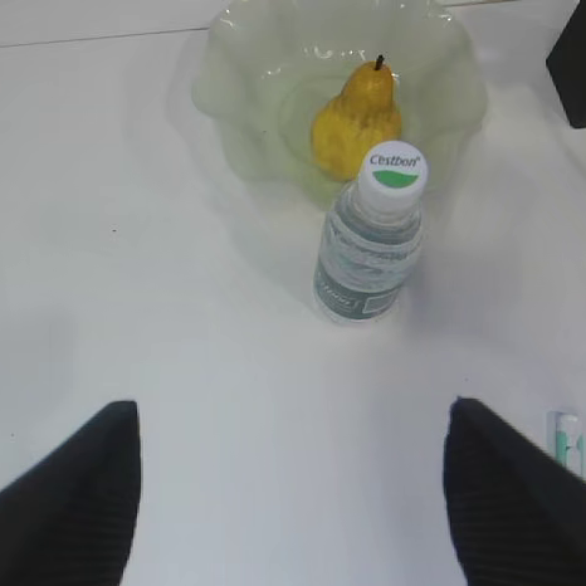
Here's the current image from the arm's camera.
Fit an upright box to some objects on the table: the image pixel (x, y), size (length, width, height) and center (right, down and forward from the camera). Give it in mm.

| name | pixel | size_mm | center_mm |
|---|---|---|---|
| clear plastic water bottle | [372, 235] | [47, 44, 181] | [43, -18, 377] |

